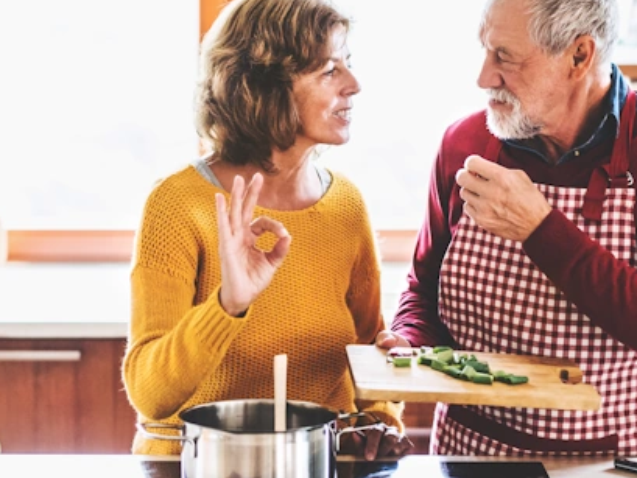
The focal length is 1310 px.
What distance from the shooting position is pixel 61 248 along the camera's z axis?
3.57m

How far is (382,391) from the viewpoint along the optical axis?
1591 mm

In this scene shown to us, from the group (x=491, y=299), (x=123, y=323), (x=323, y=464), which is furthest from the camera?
(x=123, y=323)

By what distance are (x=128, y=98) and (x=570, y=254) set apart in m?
2.05

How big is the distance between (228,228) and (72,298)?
4.91 feet

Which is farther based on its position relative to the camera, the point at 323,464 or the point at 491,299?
the point at 491,299

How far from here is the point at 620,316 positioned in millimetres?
1742

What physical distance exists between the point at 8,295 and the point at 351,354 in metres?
1.54

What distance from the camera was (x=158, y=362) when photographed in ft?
5.55

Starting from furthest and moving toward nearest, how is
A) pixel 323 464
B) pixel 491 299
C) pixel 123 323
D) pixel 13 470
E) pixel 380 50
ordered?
1. pixel 380 50
2. pixel 123 323
3. pixel 491 299
4. pixel 13 470
5. pixel 323 464

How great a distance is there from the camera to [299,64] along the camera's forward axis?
1.90 metres

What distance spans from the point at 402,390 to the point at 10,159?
223 centimetres

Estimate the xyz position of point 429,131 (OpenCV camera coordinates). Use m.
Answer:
(0.30, -0.29, 3.55)

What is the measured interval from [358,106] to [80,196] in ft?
2.64

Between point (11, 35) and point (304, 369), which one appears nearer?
point (304, 369)

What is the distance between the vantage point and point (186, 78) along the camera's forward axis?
3.55 metres

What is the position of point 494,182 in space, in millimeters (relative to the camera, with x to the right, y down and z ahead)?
(238, -76, 1768)

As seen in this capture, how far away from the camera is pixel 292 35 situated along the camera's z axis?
1.90 m

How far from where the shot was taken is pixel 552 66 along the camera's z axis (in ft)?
6.22

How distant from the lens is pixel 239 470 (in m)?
1.34

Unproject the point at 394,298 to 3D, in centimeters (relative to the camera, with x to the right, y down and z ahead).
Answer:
(18, 14, 303)

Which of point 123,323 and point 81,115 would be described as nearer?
point 123,323

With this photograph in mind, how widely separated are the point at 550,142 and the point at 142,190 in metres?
1.80
